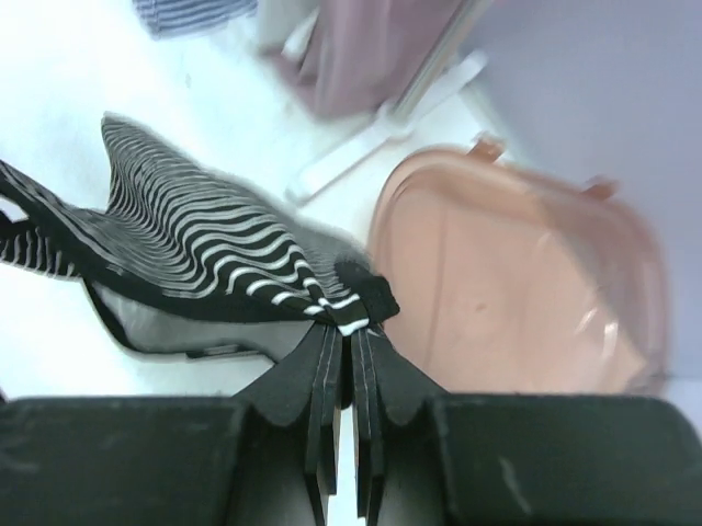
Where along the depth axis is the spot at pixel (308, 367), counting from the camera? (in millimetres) 93 millimetres
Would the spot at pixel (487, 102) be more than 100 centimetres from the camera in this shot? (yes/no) no
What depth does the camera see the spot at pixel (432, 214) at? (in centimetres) 60.1 centimetres
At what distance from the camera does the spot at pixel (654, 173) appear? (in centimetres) 54.1 centimetres
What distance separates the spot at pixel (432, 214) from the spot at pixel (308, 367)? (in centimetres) 53.1 centimetres
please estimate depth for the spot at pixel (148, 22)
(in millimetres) 530 millimetres
